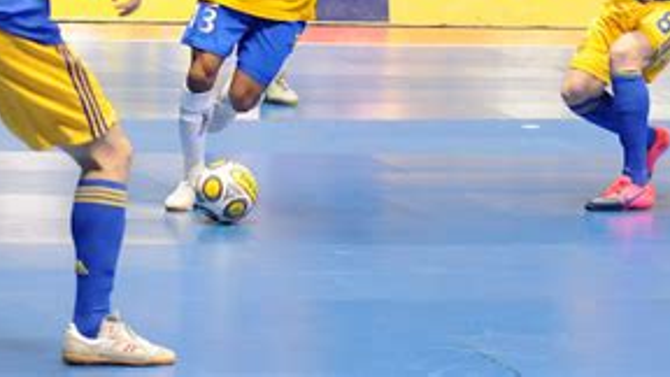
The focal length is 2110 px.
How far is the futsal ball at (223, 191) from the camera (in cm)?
985.2
